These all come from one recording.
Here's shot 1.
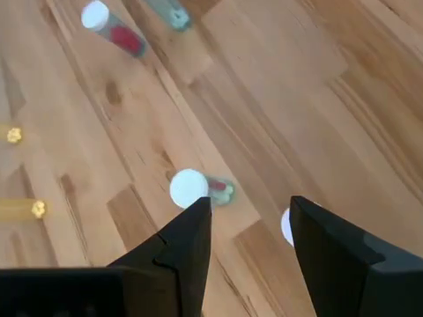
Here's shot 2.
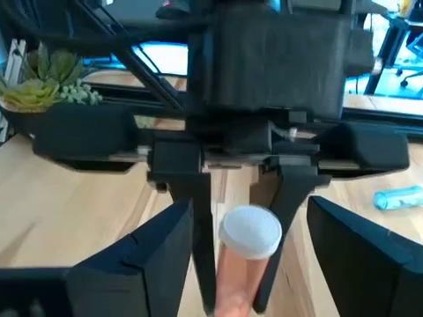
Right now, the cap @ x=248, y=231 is 2 centimeters from the gripper tips.
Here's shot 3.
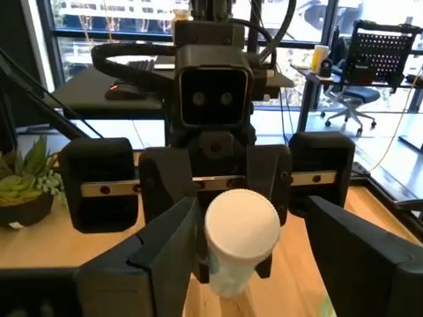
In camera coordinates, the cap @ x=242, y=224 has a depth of 10 centimeters.
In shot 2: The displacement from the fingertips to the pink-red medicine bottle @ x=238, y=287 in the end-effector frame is 1 centimeter to the left, 5 centimeters down and 1 centimeter forward.
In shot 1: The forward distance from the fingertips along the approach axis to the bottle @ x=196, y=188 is 8 centimeters.
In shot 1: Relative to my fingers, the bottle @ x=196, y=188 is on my left.
